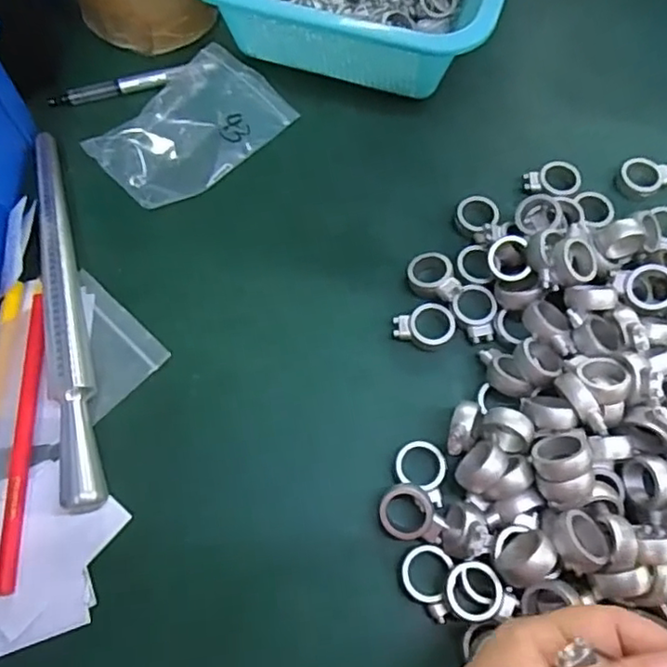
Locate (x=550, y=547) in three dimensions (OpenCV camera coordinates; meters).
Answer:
(0.096, 0.095, 0.268)

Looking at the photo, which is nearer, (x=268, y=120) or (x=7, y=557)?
(x=7, y=557)

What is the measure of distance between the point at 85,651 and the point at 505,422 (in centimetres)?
23.0

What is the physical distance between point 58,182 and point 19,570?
0.732 feet

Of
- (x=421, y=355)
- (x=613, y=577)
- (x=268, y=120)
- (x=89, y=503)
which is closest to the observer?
(x=613, y=577)

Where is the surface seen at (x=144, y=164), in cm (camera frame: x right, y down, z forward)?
(-11.8, -10.5, 37.9)

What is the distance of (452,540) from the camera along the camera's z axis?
296mm

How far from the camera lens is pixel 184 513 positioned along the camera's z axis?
0.313m

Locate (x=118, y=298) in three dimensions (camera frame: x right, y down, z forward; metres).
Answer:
(-0.125, -0.020, 0.352)

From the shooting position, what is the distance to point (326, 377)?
1.122ft

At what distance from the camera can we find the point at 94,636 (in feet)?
0.955

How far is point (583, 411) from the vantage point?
0.295 m

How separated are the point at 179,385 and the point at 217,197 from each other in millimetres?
122

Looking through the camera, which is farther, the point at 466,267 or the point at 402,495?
the point at 466,267

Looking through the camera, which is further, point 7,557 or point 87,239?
point 87,239

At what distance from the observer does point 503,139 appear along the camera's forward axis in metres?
0.399

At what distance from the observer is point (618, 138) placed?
403mm

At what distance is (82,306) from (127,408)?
6.6cm

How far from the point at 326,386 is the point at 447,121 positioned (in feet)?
0.654

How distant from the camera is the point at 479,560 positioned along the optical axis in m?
0.290

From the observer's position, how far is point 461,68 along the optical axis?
42.1cm

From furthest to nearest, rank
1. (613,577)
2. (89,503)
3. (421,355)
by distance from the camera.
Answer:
(421,355)
(89,503)
(613,577)

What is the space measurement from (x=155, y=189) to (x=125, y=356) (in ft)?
0.355
